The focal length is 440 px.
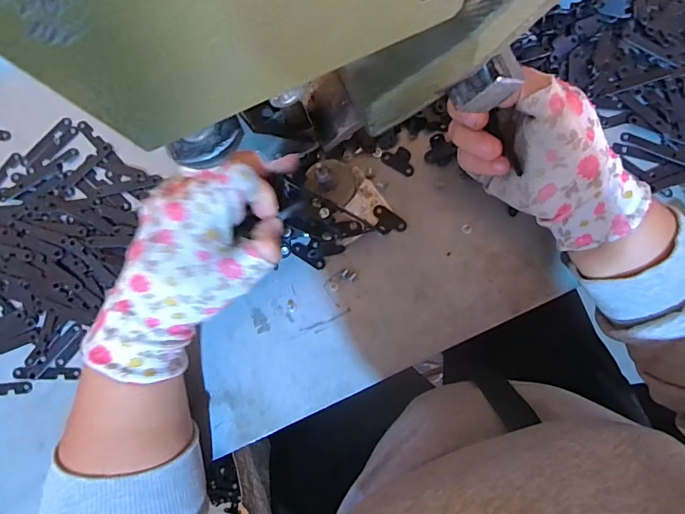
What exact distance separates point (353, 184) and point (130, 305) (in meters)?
0.176

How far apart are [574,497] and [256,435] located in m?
0.220

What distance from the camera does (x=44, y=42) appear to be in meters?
0.076

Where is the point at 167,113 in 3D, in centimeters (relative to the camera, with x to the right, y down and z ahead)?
(-4.2, -3.5, 11.0)

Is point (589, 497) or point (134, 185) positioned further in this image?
point (134, 185)

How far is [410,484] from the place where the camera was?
33.3cm

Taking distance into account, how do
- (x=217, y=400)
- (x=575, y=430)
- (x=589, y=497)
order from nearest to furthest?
(x=589, y=497), (x=575, y=430), (x=217, y=400)

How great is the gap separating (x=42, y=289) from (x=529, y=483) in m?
0.379

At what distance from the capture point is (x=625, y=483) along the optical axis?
0.801 ft

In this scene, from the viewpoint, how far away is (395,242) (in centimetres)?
34.3

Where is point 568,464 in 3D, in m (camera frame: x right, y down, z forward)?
(0.144, 0.132, 0.266)

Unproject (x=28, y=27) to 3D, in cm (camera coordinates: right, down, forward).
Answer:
(-4.9, -3.6, 7.3)

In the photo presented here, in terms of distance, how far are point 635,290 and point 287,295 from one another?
0.246 meters

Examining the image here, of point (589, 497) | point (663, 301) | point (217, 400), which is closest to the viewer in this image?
point (589, 497)

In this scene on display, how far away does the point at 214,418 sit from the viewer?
34.1 centimetres

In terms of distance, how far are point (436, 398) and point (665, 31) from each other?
1.269 ft

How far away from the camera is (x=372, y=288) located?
1.114 ft

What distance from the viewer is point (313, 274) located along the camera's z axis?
34.6cm

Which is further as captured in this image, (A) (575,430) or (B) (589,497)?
(A) (575,430)

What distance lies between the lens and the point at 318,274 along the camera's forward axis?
34.5 centimetres

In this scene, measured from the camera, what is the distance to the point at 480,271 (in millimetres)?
338

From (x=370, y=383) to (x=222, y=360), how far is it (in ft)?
0.378

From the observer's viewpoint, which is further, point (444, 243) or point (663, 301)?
point (444, 243)
